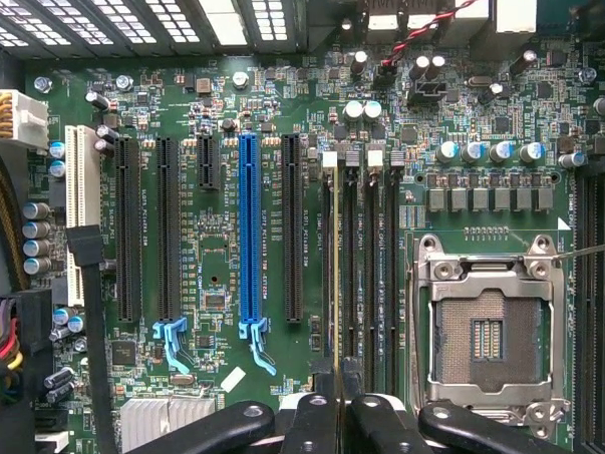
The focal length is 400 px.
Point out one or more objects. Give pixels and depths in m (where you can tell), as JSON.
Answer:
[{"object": "processor socket", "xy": [487, 336], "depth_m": 0.191}, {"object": "ram", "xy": [336, 281]}]

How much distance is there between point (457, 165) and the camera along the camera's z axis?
195 mm

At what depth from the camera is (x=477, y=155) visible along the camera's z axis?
18.8cm

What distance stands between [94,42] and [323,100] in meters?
0.111

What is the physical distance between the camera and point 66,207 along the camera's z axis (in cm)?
18.7

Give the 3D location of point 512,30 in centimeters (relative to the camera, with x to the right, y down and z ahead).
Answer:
(8.9, -8.3, 16.6)

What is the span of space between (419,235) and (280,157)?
8.0 centimetres

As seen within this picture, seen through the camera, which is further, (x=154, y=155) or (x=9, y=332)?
(x=154, y=155)

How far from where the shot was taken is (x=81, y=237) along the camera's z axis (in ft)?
0.594

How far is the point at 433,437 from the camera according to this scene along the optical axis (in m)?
0.095

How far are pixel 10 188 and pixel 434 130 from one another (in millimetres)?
209

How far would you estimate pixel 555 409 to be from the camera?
18.9 cm

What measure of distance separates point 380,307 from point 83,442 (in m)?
0.169

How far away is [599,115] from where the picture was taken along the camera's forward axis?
193 mm

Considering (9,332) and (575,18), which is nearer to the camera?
(9,332)

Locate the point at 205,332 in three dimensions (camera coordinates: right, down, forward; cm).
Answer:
(-4.9, 5.4, 20.0)

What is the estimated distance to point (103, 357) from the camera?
19.7 cm
